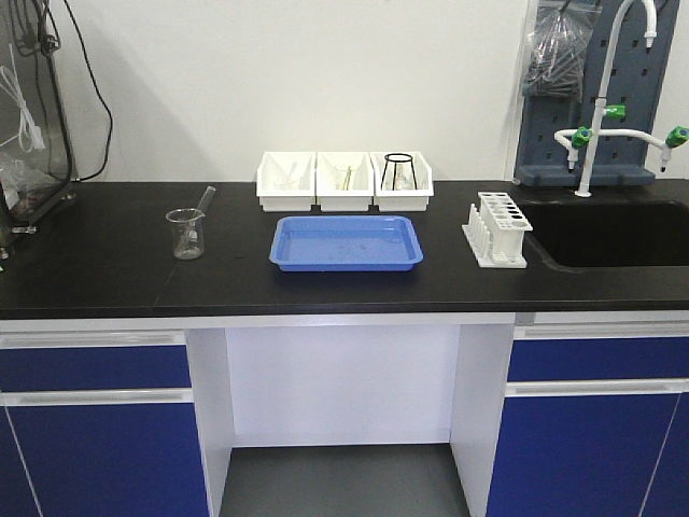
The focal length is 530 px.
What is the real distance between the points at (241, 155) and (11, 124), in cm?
66.8
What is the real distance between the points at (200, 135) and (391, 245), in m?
0.746
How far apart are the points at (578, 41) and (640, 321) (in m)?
0.854
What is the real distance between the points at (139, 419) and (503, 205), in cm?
95.7
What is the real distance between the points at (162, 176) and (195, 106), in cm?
25.0
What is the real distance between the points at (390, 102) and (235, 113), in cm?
46.8
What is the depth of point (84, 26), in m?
1.512
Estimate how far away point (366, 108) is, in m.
1.594
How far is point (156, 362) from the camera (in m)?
1.100
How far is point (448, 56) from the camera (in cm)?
154.7
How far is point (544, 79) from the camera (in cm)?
149.1
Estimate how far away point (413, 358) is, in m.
1.529
